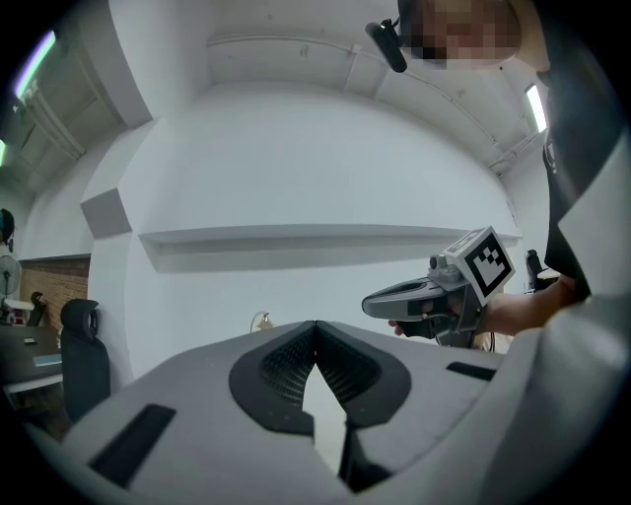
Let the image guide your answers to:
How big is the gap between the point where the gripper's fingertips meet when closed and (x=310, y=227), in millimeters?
514

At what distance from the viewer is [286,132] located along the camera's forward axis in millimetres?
690

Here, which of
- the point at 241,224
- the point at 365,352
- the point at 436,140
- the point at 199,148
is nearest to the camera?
the point at 365,352

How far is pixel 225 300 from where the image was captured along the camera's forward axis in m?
0.583

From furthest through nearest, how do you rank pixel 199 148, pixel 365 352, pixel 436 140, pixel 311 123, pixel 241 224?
pixel 436 140 > pixel 311 123 > pixel 199 148 > pixel 241 224 > pixel 365 352

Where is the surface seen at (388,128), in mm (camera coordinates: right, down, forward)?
(598, -976, 917)

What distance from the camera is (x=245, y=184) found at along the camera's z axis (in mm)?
564

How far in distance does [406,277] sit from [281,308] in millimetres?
718

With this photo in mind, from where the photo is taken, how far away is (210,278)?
591 millimetres

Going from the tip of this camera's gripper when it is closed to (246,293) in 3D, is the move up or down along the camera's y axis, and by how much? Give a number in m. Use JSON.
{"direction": "down", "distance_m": 0.135}

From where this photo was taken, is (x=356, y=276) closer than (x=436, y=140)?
Yes

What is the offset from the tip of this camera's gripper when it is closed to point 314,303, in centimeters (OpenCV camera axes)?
(-0.8, 18.7, 54.8)

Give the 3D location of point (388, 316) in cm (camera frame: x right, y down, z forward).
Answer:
(9.0, 7.9, 16.0)

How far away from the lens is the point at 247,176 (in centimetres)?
57.8

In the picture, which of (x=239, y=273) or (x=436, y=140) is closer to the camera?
(x=239, y=273)

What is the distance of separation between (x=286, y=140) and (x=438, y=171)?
3.852 feet

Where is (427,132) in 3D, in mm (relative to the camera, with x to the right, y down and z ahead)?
(1215, -1268, 1110)

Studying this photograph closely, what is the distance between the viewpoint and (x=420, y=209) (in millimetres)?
725

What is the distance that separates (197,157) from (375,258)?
1.075m

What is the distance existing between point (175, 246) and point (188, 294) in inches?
10.05

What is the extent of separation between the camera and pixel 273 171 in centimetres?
60.6

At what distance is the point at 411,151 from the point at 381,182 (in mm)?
585

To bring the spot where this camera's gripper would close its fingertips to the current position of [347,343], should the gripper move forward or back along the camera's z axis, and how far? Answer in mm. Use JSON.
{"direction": "back", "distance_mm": 36}

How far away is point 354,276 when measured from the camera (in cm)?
72.8

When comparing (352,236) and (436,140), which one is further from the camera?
(436,140)

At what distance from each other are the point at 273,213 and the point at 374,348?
0.555 m

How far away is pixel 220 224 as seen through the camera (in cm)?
50.3
